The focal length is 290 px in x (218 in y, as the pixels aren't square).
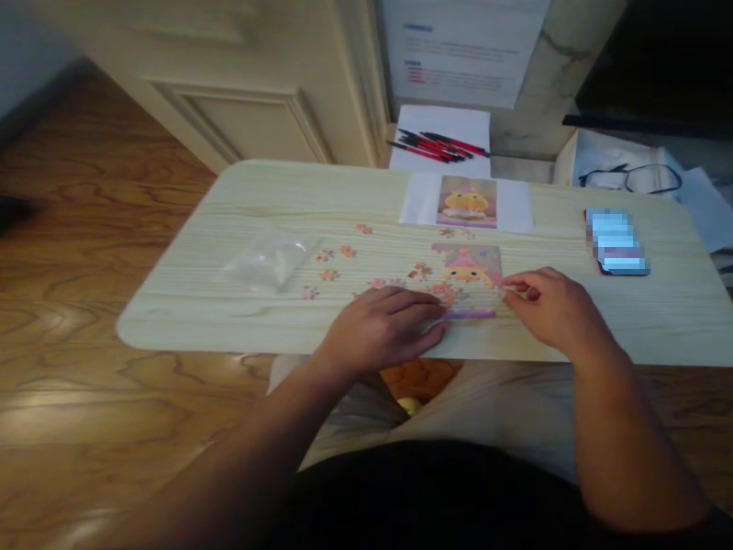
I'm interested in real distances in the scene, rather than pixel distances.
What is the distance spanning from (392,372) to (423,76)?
1.114 metres

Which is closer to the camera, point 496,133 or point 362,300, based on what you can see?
point 362,300

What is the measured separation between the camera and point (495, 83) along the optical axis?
58.6cm

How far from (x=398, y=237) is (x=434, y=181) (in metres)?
0.212

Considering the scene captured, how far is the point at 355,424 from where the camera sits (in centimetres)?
45.4

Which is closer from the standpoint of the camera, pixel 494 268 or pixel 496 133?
pixel 494 268

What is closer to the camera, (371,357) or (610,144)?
(371,357)

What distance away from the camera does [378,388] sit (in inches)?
20.10

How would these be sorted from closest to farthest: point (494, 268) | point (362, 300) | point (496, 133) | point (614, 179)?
point (362, 300), point (494, 268), point (614, 179), point (496, 133)

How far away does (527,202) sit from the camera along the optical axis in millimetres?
427

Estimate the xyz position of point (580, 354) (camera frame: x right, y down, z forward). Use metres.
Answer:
(0.194, 0.102, 0.229)

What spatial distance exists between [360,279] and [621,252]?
378mm

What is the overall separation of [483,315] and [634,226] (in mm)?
329

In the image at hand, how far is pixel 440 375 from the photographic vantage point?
0.938m

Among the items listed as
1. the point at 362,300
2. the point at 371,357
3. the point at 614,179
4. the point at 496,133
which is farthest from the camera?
the point at 496,133

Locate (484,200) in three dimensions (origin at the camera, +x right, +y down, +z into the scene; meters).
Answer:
(0.185, -0.164, 0.442)

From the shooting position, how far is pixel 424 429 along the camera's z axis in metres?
0.410

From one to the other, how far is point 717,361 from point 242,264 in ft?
2.103

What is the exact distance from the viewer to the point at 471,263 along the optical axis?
0.392 m

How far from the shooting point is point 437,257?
0.406m

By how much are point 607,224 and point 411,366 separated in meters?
0.851

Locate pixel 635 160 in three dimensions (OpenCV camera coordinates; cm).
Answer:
(68.7, -40.9, 58.2)

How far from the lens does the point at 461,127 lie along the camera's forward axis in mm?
613
